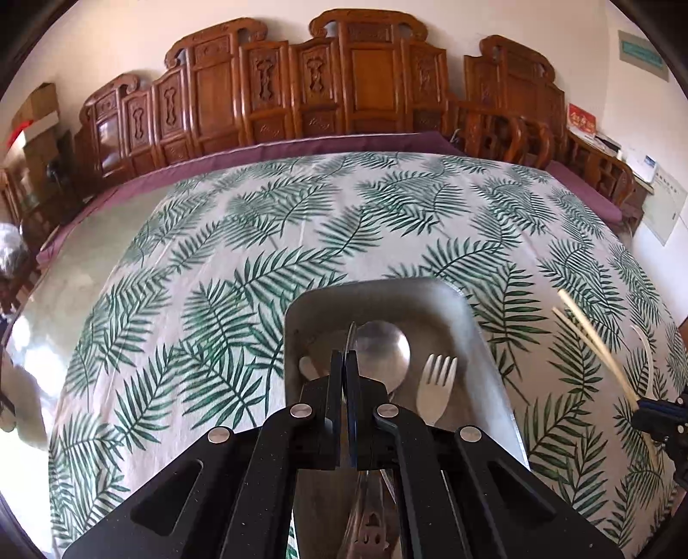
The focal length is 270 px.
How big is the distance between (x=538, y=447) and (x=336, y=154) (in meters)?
0.568

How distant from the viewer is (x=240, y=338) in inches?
8.53

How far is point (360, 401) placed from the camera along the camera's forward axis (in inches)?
3.44

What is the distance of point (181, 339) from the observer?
21.6cm

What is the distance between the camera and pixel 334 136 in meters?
0.963

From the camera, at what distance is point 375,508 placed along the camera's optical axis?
124mm

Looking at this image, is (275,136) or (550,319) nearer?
(550,319)

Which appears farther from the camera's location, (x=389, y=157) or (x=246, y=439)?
(x=389, y=157)

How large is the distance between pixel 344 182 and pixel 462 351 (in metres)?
0.331

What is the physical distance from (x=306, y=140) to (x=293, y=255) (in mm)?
875

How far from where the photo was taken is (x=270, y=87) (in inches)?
33.63

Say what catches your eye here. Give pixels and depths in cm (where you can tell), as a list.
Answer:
- grey bin (481,346): 14.8 cm
- spoon (382,351): 17.6 cm
- thin metal utensil (351,333)

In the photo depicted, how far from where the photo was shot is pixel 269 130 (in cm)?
97.0

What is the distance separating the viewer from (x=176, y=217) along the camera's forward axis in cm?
37.2

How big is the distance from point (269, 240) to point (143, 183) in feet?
3.477

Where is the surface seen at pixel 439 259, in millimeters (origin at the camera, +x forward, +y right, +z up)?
(276, 105, 36)

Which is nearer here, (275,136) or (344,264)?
(344,264)

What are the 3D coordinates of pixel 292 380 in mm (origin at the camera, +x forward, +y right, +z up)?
(151, -31, -52)
